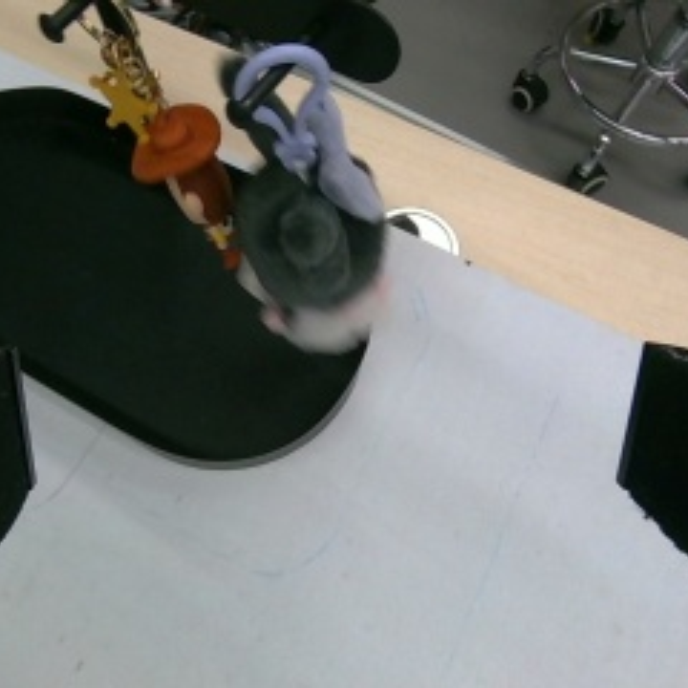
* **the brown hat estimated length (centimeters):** 4
